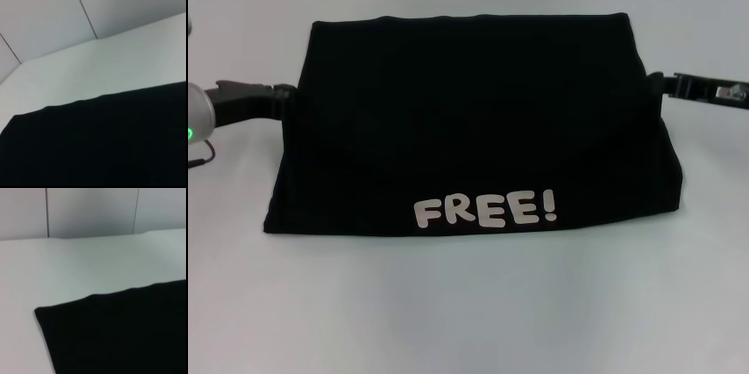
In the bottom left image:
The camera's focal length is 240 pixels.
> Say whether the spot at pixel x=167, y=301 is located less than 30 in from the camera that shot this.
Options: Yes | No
Yes
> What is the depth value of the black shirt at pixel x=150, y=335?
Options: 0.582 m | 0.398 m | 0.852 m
0.398 m
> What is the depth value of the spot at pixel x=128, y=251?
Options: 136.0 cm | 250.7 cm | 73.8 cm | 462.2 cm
73.8 cm
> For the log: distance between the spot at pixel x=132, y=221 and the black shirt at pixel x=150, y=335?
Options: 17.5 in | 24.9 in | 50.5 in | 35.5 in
24.9 in
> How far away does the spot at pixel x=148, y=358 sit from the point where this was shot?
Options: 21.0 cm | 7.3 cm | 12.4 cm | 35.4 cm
35.4 cm
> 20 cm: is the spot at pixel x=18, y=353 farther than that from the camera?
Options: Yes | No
Yes
